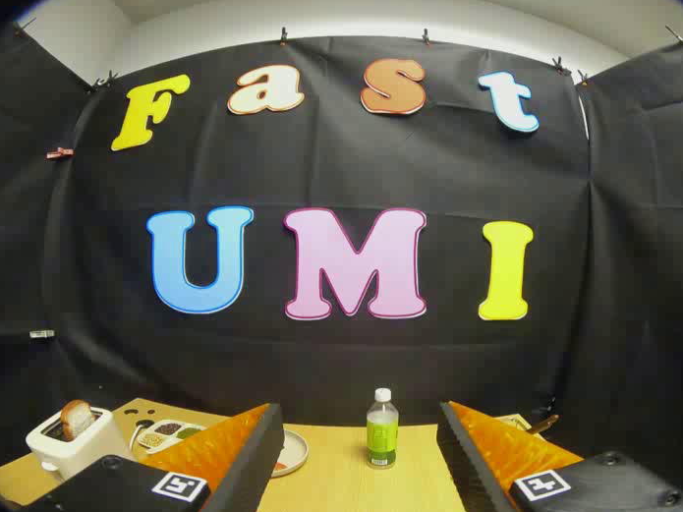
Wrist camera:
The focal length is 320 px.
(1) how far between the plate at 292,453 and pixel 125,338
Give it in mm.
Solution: 664 millimeters.
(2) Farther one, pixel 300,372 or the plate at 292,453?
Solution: Pixel 300,372.
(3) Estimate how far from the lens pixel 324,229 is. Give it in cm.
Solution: 80.3 centimeters.
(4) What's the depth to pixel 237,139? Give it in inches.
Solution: 33.0 inches.
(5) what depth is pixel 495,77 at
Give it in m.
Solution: 0.828 meters.
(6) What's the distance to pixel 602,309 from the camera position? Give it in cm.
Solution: 70.0 centimeters.
